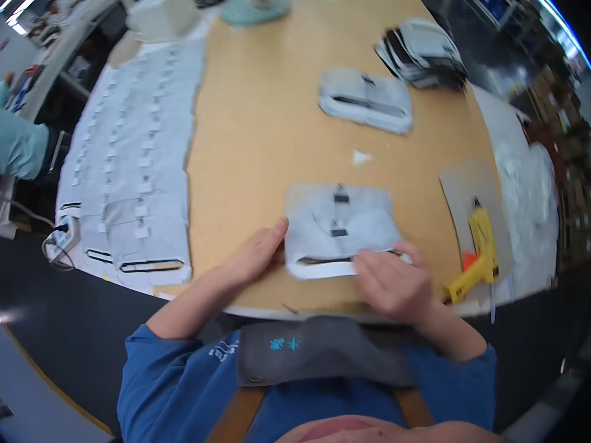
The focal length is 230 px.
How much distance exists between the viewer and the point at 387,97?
414mm

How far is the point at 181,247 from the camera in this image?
1.207 feet

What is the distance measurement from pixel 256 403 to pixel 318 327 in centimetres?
13.6

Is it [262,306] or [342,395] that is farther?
[262,306]

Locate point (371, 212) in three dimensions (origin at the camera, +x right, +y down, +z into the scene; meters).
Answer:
(0.132, -0.016, 0.381)

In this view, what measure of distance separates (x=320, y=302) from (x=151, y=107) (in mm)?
554

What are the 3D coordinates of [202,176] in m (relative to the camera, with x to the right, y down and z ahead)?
(-0.173, -0.084, 0.396)

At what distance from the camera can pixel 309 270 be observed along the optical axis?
28.6cm

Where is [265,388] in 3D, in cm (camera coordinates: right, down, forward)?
(-2.6, 17.4, 18.8)

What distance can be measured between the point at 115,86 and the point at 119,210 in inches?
16.33

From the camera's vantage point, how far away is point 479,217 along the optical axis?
357mm

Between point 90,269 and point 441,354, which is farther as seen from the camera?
point 90,269

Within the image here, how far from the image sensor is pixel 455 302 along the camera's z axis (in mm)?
357

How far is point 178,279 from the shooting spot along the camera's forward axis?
0.367 m

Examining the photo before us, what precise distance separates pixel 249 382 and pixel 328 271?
0.547ft

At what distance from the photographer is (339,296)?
36.7 cm

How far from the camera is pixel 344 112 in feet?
1.356

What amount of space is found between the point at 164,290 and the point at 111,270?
0.152 m

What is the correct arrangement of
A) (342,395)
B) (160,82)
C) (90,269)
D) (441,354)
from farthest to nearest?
1. (160,82)
2. (90,269)
3. (441,354)
4. (342,395)

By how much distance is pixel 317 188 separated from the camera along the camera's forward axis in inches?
15.55

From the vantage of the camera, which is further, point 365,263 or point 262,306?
point 262,306

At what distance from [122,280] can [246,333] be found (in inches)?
12.28

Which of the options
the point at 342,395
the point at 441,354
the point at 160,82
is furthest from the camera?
the point at 160,82
